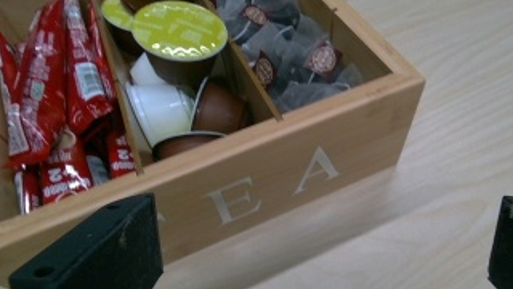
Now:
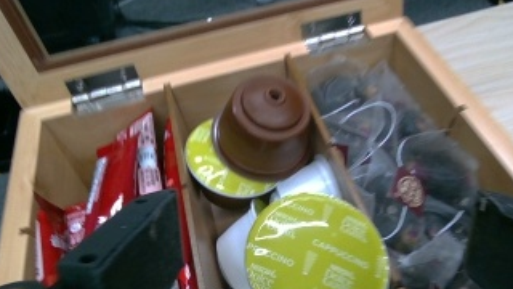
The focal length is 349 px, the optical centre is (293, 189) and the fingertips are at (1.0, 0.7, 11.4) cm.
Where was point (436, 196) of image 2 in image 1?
[276, 21]
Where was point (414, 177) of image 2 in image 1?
[259, 9]
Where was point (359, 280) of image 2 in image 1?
[205, 38]
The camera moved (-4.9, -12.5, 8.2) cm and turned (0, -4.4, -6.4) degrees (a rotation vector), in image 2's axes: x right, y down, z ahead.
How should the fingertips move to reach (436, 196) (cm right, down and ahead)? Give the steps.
Match in image 1: (276, 21)
Lens distortion: small
Corrected for the turn = (276, 21) rotated by (0, 4.4, 6.4) degrees = (322, 21)
Shift in y = 21 - 196 = -175 px
Pixels from centre = 21 - 189 = -168 px
Depth = (focal length · move down - pixels from centre · move ahead) / shift = (349 · (-12.5) - (-168) · 8.2) / (-175) = (-4362.5 - (-1377.6)) / (-175) = -2984.9 / (-175) = 17.1 cm
Right of the camera = (x - centre x) · depth / focal length = (436 - 293) · 17.1 / 349 = 7.0 cm
Down from the camera = (y - centre y) · depth / focal length = (196 - 189) · 17.1 / 349 = 0.3 cm
From the fingertips = (right, down, depth) - fingertips = (7.0, 0.3, 17.1) - (1.0, 0.7, 11.4) = (6.0, -0.4, 5.7) cm
Would the fingertips close on that exact spot? no
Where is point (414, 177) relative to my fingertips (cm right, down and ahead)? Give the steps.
Match in image 1: (259, 9)
Lens distortion: small
Corrected for the turn = (259, 9) rotated by (0, 4.4, 6.4) degrees = (306, 8)
Shift in y = 8 - 177 = -169 px
Pixels from centre = 8 - 189 = -181 px
Depth = (focal length · move down - pixels from centre · move ahead) / shift = (349 · (-12.5) - (-181) · 8.2) / (-169) = (-4362.5 - (-1484.2)) / (-169) = -2878.3 / (-169) = 17.0 cm
Right of the camera = (x - centre x) · depth / focal length = (414 - 293) · 17.0 / 349 = 5.9 cm
Down from the camera = (y - centre y) · depth / focal length = (177 - 189) · 17.0 / 349 = -0.6 cm
From the fingertips = (right, down, depth) - fingertips = (5.9, -0.6, 17.0) - (1.0, 0.7, 11.4) = (4.9, -1.3, 5.6) cm
Would the fingertips close on that exact spot? no
